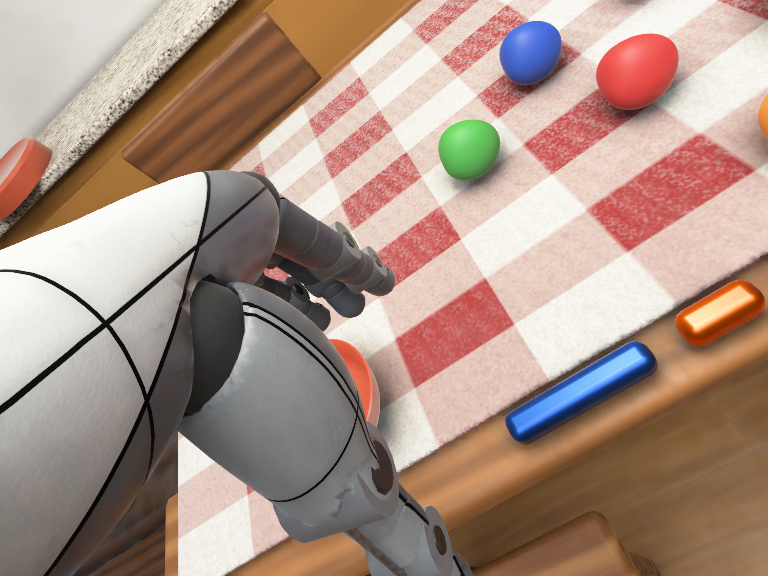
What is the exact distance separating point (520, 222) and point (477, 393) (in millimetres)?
189

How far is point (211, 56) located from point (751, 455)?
151.0 cm

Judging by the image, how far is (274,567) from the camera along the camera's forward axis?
0.499m

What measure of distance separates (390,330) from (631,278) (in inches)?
9.81

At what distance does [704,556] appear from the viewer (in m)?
0.882

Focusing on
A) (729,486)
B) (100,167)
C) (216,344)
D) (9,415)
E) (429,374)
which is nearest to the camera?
(9,415)

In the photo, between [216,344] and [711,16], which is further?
[711,16]

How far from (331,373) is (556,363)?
370 mm

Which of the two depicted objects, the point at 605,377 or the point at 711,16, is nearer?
the point at 605,377

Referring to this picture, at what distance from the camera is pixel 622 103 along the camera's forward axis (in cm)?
48.0

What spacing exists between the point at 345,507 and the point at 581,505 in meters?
1.098

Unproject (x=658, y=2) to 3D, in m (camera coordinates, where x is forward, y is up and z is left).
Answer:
(0.552, 0.324, -0.312)

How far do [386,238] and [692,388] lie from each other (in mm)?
370

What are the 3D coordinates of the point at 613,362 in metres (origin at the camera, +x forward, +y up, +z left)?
(0.381, -0.058, -0.180)

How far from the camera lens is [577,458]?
1.319 feet

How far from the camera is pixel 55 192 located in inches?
55.23

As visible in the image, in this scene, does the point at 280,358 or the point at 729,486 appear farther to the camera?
the point at 729,486

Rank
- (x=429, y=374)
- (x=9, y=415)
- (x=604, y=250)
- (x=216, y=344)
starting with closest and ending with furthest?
1. (x=9, y=415)
2. (x=216, y=344)
3. (x=604, y=250)
4. (x=429, y=374)

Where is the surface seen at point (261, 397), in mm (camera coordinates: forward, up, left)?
(85, -19, 21)

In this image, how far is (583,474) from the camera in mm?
1053

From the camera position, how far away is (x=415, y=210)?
2.026ft

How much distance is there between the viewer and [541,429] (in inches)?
15.48

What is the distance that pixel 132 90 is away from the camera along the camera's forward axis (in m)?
1.244
